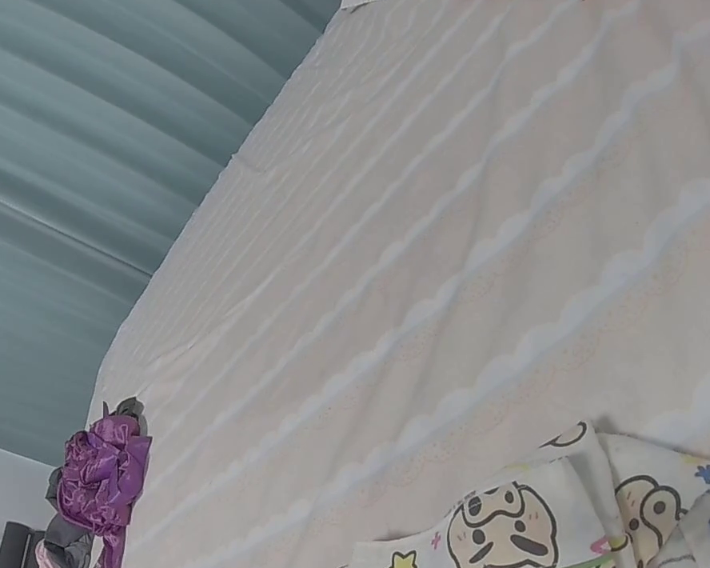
> At what distance from the camera does the point at (520, 25) appear? [centimetres] Just the number.
37.0
> From the camera's point of view, is the point at (313, 229) more than 87 cm away?
no
> Estimate how far from the lens the point at (227, 218) is. [centimetres] Just the number.
86.3
> Roughly how far is the point at (560, 396) from the point at (23, 522) in the actual scene? [centimetres] Just the number.
281.4
> The point at (10, 258) closer than 300 cm to the lens?
yes
> Out of the point at (23, 522) and the point at (596, 279), which one is the farther away?
point at (23, 522)
> Let me check the distance from the point at (313, 229) to the point at (10, 258). [centimetres] Just the number.
161.9
